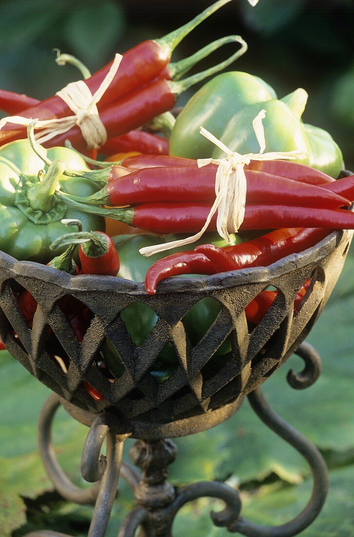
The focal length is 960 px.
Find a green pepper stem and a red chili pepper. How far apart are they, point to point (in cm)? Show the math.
Green pepper stem: pixel (66, 172), depth ~ 48.2 cm
Red chili pepper: pixel (206, 188), depth ~ 47.2 cm
Difference across the image ~ 7.0 cm
Depth difference = 48.2 - 47.2 = 1.0 cm
Total distance = sqrt(difference across the image**2 + depth difference**2) = sqrt(7.0**2 + 1.0**2) = 7.1 cm
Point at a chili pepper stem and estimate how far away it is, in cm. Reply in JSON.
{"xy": [208, 72], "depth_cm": 57.2}
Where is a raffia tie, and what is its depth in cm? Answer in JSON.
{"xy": [229, 187], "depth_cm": 46.2}
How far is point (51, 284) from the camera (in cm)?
43.5
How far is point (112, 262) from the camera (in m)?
0.450
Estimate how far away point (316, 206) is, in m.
0.476
